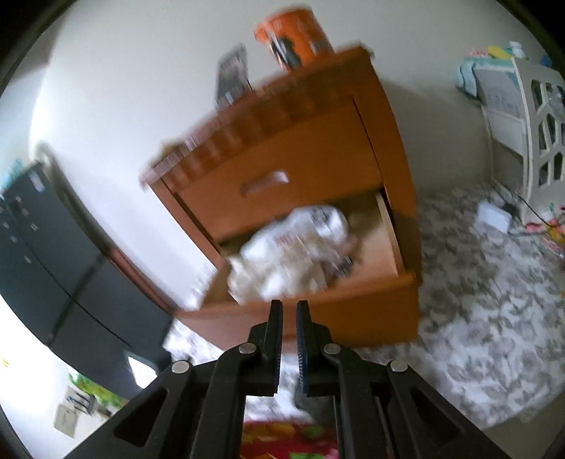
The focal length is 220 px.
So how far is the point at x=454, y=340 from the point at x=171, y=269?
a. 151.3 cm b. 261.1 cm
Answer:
a
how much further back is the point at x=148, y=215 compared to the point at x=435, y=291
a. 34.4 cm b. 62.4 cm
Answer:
b
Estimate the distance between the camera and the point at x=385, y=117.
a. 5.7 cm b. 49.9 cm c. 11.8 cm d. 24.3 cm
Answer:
d
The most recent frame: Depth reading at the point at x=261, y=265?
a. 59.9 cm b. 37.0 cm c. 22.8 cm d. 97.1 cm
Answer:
b
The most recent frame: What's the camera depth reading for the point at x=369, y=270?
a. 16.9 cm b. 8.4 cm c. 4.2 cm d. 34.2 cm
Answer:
d
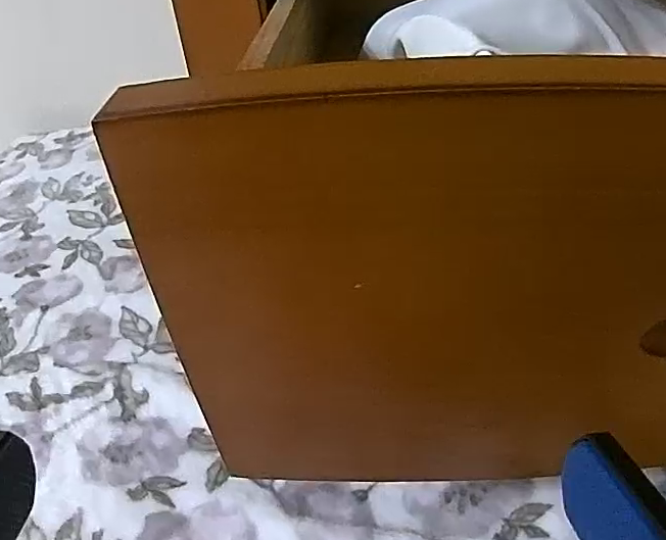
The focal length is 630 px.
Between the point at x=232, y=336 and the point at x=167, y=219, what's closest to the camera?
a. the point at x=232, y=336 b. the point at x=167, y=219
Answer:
b
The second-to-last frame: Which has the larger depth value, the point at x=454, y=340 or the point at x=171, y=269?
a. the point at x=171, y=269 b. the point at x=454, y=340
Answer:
a
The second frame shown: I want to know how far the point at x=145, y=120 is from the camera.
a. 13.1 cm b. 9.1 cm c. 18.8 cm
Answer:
a
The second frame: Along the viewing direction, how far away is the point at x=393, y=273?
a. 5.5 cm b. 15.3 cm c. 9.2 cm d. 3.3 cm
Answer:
b
